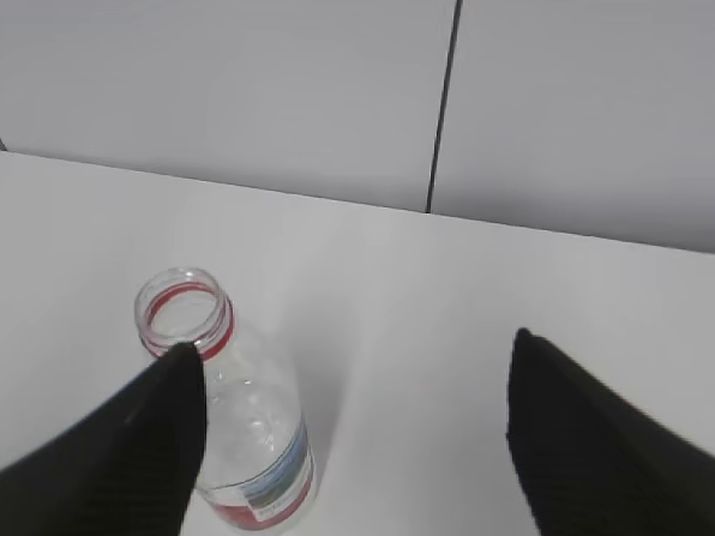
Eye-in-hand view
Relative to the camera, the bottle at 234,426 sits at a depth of 23.6 centimeters.
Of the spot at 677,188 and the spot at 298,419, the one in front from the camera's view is the spot at 298,419.
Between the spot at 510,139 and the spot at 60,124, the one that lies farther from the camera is the spot at 60,124.
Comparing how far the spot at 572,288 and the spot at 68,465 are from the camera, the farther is the spot at 572,288.
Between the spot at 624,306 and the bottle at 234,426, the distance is 33.5 centimeters.
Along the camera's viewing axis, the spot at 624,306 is 45.3 centimeters out.
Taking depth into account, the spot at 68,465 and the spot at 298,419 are 20.4 centimeters apart.
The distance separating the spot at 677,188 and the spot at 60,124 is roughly 52.7 centimeters.
